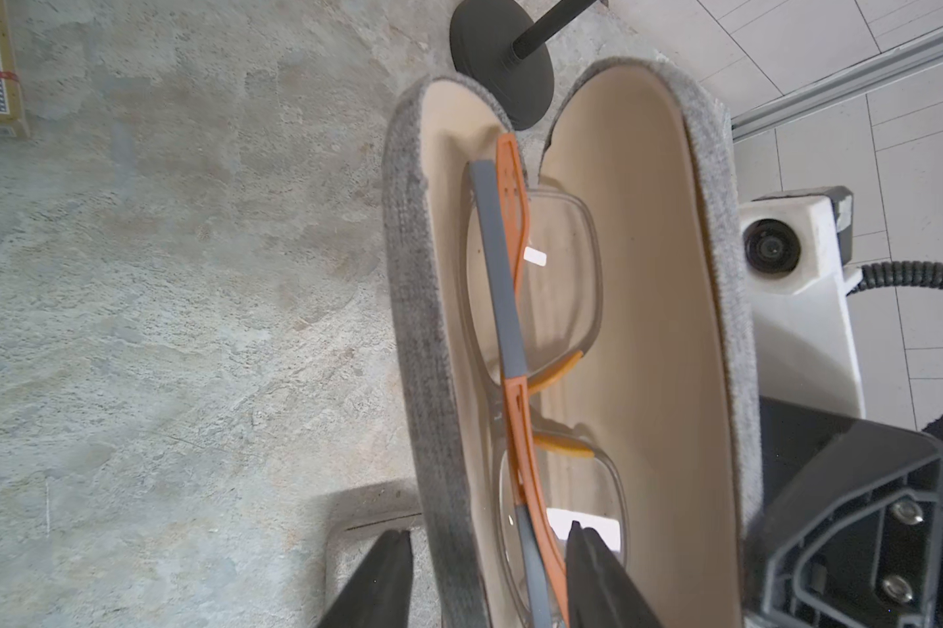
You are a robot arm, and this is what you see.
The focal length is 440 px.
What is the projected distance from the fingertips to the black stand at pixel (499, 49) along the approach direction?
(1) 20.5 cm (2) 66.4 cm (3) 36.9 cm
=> 3
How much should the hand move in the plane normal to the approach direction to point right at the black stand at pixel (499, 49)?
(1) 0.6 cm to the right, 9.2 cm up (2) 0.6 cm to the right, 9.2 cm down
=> 1
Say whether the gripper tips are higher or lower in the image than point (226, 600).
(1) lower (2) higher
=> 2
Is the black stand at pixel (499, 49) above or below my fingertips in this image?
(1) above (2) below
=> 1
